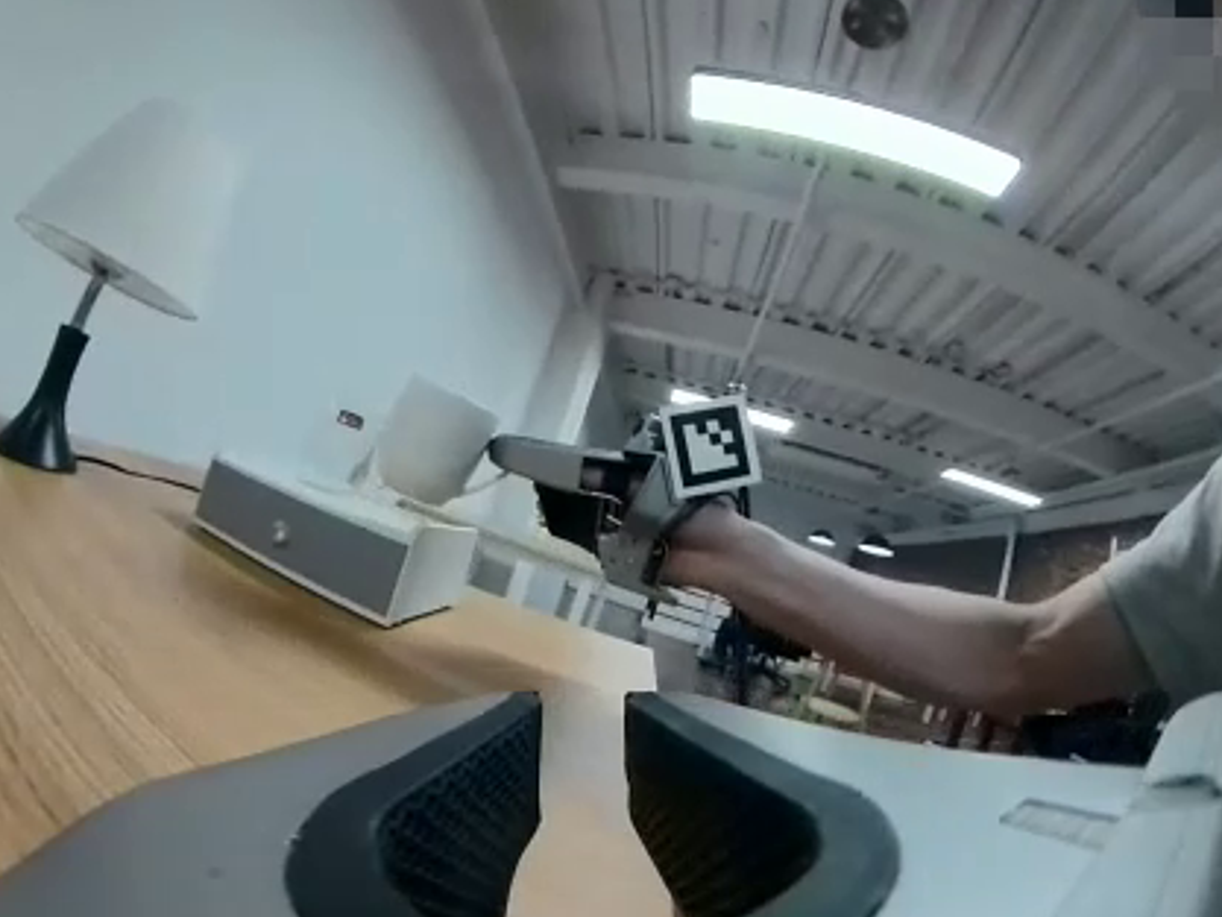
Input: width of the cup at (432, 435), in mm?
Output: roughly 75 mm
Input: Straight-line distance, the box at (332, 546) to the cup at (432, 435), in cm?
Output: roughly 12.7 cm
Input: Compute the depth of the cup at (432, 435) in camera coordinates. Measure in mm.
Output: roughly 307 mm
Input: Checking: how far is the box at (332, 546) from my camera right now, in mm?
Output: roughly 327 mm
